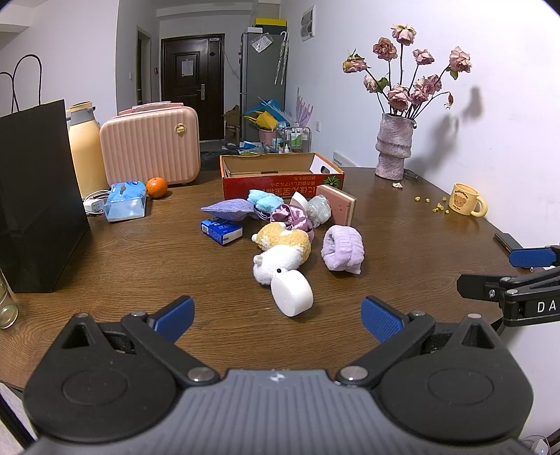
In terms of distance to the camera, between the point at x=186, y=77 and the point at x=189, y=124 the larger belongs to the point at x=186, y=77.
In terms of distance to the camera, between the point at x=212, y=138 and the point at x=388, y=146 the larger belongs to the point at x=212, y=138.
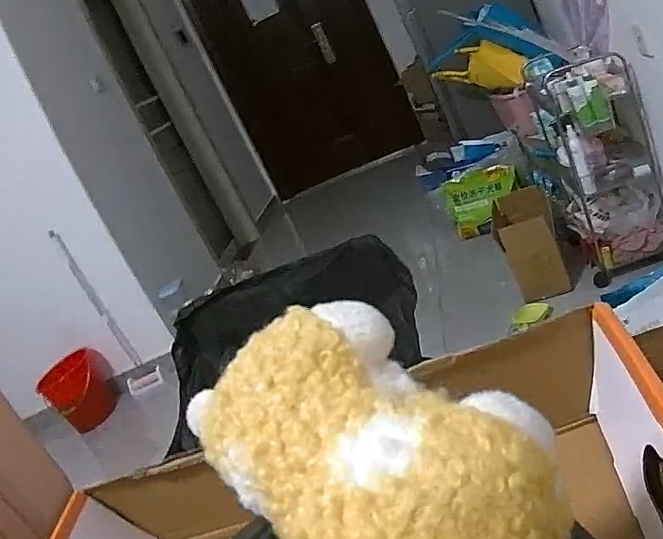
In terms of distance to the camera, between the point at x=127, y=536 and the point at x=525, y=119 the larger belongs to the point at x=525, y=119.
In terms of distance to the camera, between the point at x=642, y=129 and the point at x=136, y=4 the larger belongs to the point at x=136, y=4.
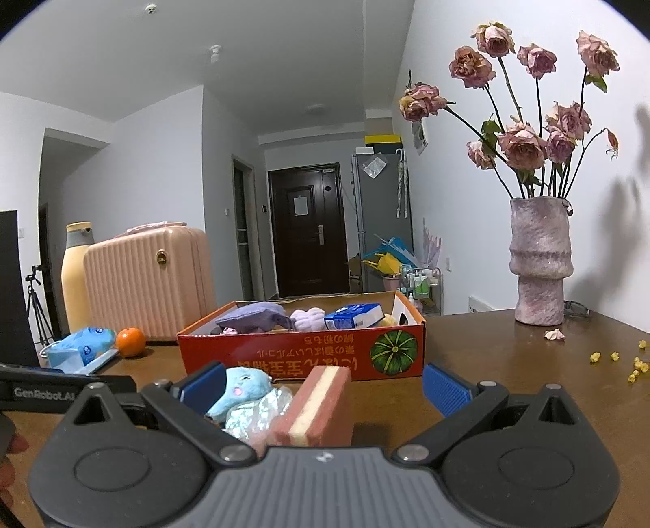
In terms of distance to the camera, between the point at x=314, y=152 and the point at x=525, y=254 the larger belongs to the point at x=314, y=152.
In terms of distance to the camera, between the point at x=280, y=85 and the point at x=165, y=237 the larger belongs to the point at x=280, y=85.
